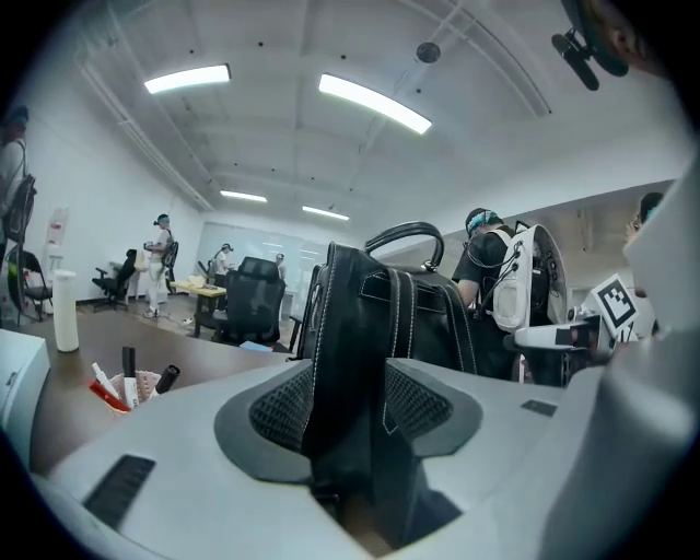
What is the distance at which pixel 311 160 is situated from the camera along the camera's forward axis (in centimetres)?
330.0

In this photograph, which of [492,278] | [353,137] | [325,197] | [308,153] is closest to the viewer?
[492,278]

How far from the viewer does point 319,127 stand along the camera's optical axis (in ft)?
7.760

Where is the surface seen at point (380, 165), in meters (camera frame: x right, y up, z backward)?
(0.629, 2.500, -3.188)

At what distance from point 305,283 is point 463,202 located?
4544 millimetres

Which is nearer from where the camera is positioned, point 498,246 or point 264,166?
point 498,246

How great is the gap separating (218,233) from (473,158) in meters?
6.693

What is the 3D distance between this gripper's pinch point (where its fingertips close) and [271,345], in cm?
143.6

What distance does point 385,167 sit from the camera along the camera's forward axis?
3.225 m

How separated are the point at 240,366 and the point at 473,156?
4.004 m

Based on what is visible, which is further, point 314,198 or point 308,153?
point 314,198

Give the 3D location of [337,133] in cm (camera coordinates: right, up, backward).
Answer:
(-26.2, 272.1, -249.6)

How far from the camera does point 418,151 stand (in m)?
2.551

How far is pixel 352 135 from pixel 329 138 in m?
0.469

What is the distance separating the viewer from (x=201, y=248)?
3948mm

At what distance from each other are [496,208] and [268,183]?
5.380 m

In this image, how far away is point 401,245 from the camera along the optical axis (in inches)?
154.18

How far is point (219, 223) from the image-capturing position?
4218mm

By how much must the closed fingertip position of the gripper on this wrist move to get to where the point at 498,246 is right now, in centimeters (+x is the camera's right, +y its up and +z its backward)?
(65.5, 20.1, -48.5)

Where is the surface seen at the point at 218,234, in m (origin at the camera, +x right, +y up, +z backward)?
(-4.105, 1.376, -4.194)

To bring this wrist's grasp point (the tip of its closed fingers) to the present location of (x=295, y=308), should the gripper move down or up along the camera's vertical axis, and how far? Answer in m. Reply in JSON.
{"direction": "down", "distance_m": 0.858}

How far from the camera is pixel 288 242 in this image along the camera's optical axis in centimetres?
499.6

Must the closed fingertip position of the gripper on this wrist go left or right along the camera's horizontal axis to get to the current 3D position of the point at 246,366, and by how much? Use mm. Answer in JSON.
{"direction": "left", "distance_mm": 315}

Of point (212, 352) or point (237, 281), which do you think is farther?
point (237, 281)

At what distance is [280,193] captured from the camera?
457.9 cm

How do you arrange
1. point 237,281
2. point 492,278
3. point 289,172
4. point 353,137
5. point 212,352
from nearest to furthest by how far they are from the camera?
point 212,352
point 492,278
point 237,281
point 353,137
point 289,172

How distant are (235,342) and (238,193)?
4.025 metres
